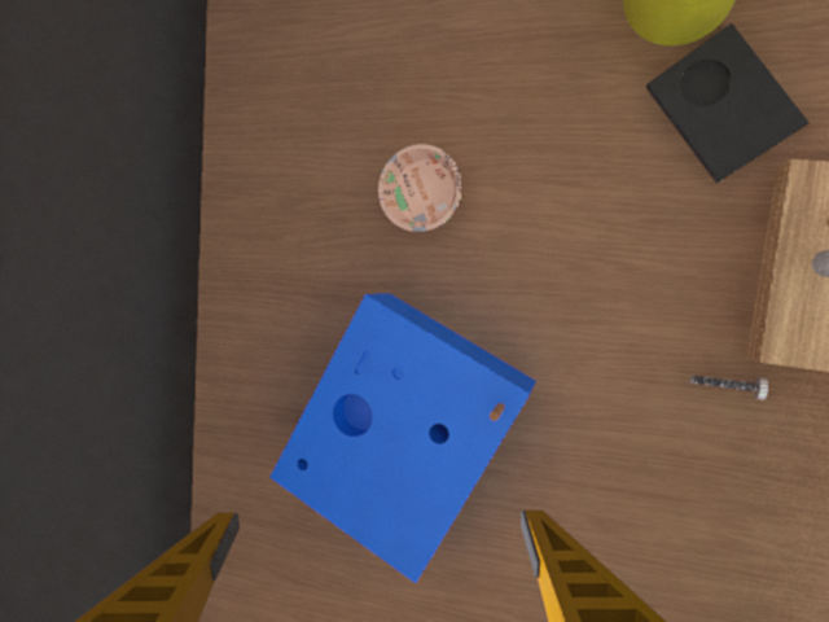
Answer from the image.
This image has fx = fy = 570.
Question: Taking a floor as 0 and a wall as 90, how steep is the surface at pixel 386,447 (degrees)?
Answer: 0°

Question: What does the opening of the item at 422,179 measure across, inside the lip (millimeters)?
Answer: 55 mm

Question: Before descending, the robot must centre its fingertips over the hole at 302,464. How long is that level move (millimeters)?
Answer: 153 mm

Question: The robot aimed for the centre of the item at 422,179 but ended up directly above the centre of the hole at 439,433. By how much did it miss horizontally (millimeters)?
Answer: 168 mm

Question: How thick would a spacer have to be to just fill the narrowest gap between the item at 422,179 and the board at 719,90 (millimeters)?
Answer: 133 mm

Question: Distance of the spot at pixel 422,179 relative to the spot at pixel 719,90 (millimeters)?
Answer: 201 mm

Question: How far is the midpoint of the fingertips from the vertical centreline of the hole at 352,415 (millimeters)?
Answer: 104 mm

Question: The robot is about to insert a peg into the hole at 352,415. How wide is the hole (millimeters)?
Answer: 30 mm

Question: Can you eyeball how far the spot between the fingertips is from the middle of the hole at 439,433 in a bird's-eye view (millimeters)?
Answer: 53 mm

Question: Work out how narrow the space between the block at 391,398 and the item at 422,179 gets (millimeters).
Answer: 50 mm

